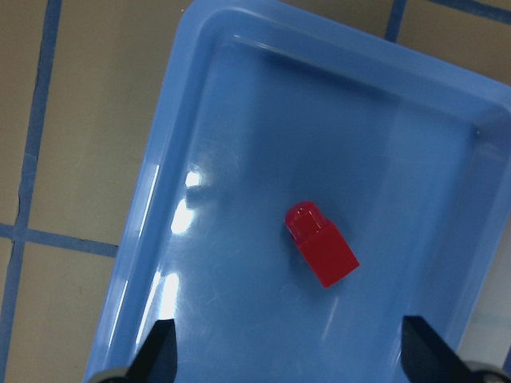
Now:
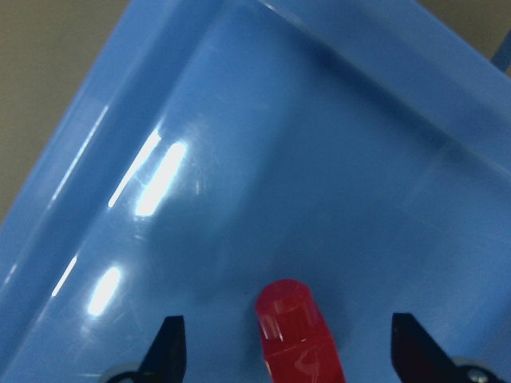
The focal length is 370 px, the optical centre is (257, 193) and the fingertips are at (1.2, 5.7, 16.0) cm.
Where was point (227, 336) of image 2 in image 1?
[273, 251]
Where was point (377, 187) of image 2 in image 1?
[340, 133]
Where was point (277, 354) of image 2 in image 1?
[304, 243]
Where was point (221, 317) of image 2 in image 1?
[266, 240]
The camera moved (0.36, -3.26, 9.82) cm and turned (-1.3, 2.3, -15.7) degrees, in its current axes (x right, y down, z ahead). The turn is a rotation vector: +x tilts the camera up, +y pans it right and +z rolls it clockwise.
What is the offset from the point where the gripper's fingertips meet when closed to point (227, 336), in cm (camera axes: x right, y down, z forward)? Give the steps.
In image 1: (273, 251)
Lens distortion: small
Without the rotation = (273, 251) rotated by (1.3, -2.3, 15.7) degrees = (243, 243)
Disparity in y = 243 - 336 = -93 px
Pixels from centre = 243 - 193 = 50 px
Depth = (focal length · move down - pixels from centre · move ahead) / disparity = (370 · (-3.26) - 50 · 9.82) / (-93) = (-1206.2 - 491) / (-93) = -1697.2 / (-93) = 18.2 cm
Right of the camera = (x - centre x) · depth / focal length = (227 - 257) · 18.2 / 370 = -1.5 cm
Down from the camera = (y - centre y) · depth / focal length = (336 - 193) · 18.2 / 370 = 7.0 cm
Offset = (right, down, depth) - fingertips = (-1.5, 7.0, 18.2) - (1.2, 5.7, 16.0) = (-2.7, 1.3, 2.2) cm
Would the fingertips close on that exact spot? no
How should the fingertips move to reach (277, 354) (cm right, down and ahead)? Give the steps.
In image 1: (304, 243)
Lens distortion: small
Without the rotation = (304, 243) rotated by (1.3, -2.3, 15.7) degrees = (275, 243)
Disparity in y = 243 - 354 = -111 px
Pixels from centre = 243 - 193 = 50 px
Depth = (focal length · move down - pixels from centre · move ahead) / disparity = (370 · (-3.26) - 50 · 9.82) / (-111) = (-1206.2 - 491) / (-111) = -1697.2 / (-111) = 15.3 cm
Right of the camera = (x - centre x) · depth / focal length = (277 - 257) · 15.3 / 370 = 0.8 cm
Down from the camera = (y - centre y) · depth / focal length = (354 - 193) · 15.3 / 370 = 6.7 cm
Offset = (right, down, depth) - fingertips = (0.8, 6.7, 15.3) - (1.2, 5.7, 16.0) = (-0.4, 1.0, -0.7) cm
Would the fingertips close on that exact spot? yes
